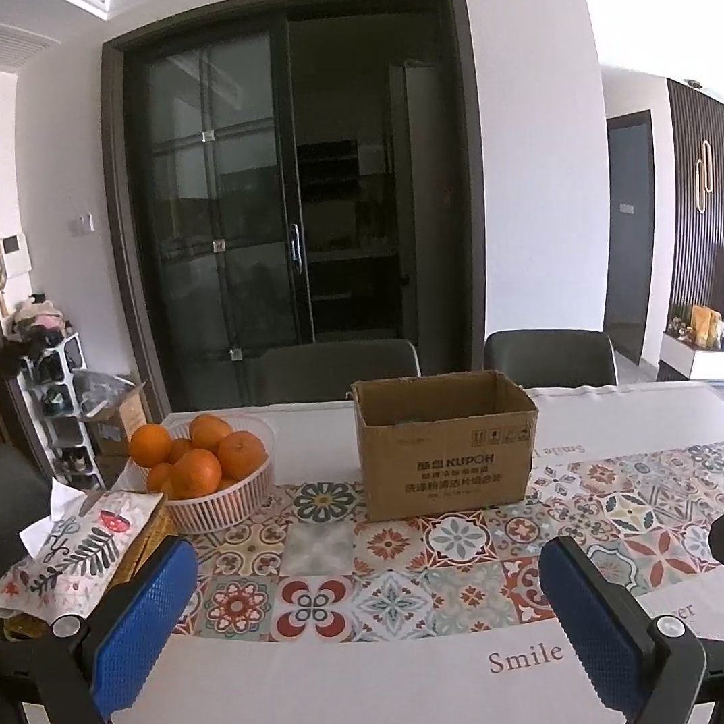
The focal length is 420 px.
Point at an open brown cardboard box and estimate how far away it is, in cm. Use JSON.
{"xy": [444, 446], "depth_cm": 51.6}
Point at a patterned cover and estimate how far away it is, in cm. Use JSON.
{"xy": [83, 557], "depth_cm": 32.8}
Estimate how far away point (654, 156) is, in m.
2.045
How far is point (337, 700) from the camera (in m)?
0.342
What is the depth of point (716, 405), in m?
0.791
